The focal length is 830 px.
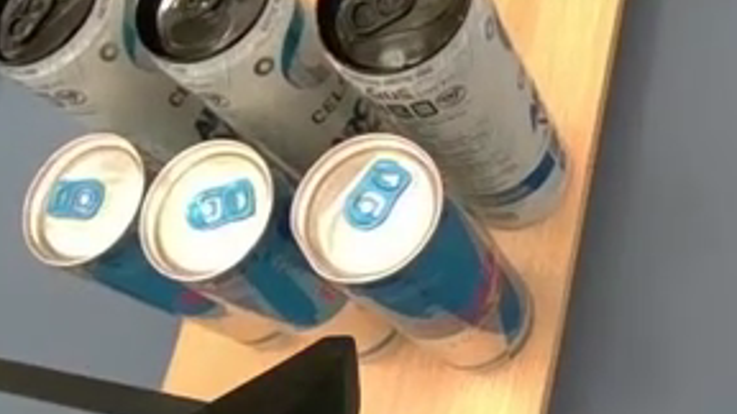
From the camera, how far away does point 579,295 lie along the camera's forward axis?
396mm

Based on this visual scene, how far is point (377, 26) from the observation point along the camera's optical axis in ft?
0.87

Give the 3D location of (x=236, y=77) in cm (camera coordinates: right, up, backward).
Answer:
(-4.3, 4.3, -29.1)

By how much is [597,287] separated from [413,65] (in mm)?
187

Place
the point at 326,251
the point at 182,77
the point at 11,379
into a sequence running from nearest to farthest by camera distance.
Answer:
the point at 326,251 < the point at 182,77 < the point at 11,379

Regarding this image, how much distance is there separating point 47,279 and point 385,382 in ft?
0.85

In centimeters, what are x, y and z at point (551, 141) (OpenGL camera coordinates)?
(7.8, 2.7, -34.2)

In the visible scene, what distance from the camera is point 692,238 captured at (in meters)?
0.38

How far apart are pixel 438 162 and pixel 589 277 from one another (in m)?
0.13

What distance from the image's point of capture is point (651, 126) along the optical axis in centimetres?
41.5

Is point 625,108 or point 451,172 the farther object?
point 625,108

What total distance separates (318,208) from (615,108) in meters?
0.22

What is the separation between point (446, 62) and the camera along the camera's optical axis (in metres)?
0.26

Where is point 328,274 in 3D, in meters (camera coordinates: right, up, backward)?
(-0.011, -0.021, -0.257)

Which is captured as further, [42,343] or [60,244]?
[42,343]

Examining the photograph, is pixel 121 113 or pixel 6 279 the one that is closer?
pixel 121 113

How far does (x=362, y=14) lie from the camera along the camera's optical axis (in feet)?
0.89

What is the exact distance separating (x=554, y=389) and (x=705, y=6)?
0.23 metres

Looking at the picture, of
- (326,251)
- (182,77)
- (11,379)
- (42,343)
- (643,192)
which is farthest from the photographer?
(42,343)

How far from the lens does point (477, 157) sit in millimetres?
302

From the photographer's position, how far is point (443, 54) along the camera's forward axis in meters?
0.26

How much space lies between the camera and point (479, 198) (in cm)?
33.7
